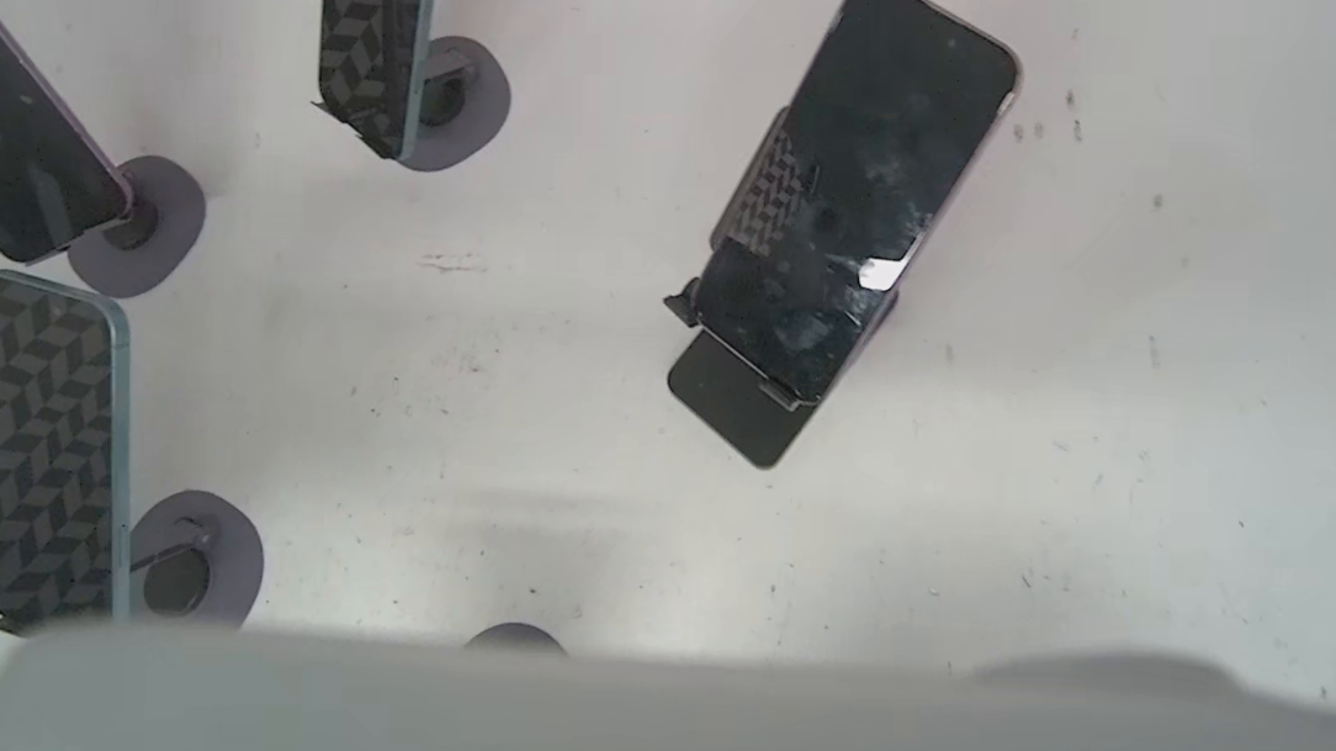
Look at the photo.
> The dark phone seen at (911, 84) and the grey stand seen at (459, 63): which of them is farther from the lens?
grey stand
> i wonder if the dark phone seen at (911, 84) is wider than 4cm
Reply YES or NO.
YES.
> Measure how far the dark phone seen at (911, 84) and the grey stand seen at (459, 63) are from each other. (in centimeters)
30.0
